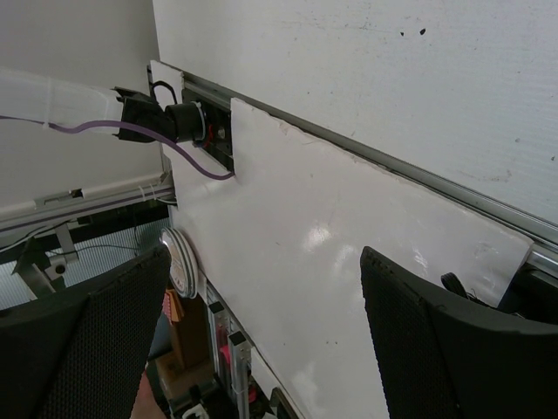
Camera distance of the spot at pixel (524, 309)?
22.7 cm
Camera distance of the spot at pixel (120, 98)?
47.1 cm
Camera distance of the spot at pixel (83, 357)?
8.3 cm
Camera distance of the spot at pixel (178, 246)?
87.5 cm
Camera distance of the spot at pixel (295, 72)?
36.4 cm
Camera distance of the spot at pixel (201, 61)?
55.5 cm
